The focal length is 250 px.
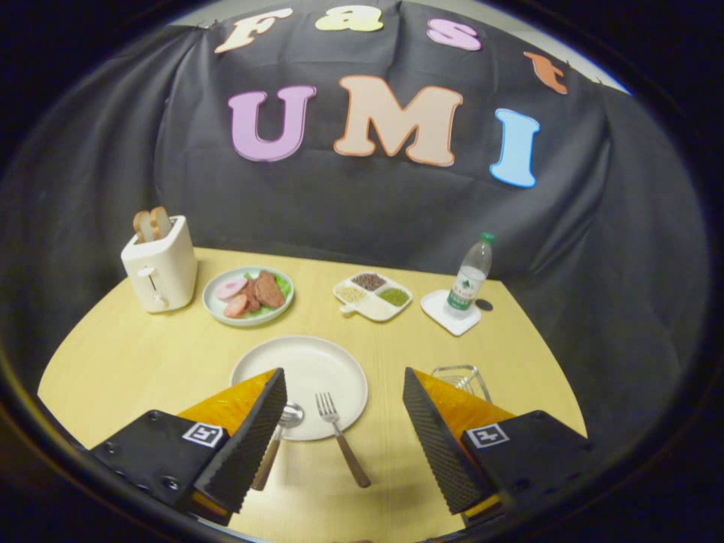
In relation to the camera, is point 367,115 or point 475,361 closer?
point 475,361

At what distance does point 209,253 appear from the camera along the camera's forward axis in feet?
2.255

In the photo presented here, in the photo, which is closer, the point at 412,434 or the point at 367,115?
the point at 412,434

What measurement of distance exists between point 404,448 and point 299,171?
727mm

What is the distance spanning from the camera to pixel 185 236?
18.62 inches

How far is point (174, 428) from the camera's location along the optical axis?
0.051 metres

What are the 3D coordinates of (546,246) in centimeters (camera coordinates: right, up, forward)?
(63.2, 10.4, 67.3)

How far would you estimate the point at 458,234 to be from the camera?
0.688m

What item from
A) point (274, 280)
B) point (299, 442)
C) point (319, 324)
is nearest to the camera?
point (299, 442)

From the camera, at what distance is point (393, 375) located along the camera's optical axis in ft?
1.261

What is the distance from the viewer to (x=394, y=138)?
1.798ft

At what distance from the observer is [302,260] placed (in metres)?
0.725

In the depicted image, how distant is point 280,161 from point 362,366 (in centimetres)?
61.5

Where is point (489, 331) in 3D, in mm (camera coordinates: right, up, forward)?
(310, -162, 525)

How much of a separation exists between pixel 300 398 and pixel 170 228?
52.5 centimetres

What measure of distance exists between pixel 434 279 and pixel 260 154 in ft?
2.172

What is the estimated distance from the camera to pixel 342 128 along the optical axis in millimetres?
539

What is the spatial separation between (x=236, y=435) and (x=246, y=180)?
734 millimetres

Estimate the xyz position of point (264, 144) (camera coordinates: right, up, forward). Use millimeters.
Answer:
(-265, 408, 562)

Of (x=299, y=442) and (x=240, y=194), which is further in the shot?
(x=240, y=194)

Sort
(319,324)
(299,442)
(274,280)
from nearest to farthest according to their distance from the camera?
(299,442)
(319,324)
(274,280)

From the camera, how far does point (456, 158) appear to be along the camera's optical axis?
0.567m

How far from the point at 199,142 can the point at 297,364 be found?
776 mm
